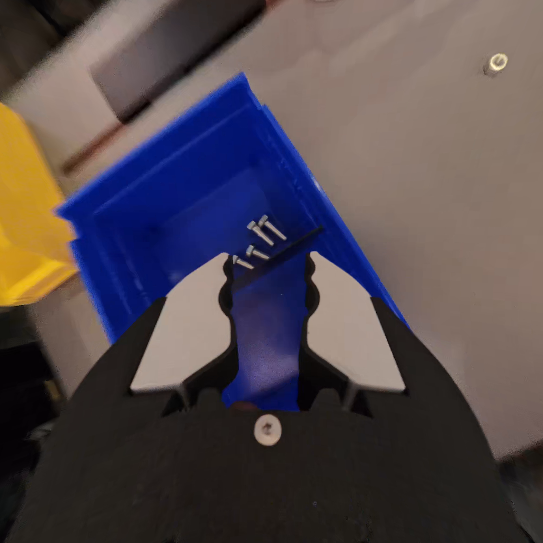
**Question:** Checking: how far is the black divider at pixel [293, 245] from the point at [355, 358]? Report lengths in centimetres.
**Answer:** Around 14 cm.

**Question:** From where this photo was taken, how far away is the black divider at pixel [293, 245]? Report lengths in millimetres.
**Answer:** Approximately 201 mm.

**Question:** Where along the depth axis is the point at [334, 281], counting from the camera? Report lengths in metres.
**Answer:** Maybe 0.10 m.

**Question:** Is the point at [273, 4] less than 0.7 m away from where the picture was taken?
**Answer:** Yes.

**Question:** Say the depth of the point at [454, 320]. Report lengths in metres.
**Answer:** Its depth is about 0.24 m.

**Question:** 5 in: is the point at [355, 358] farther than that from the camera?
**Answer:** No.

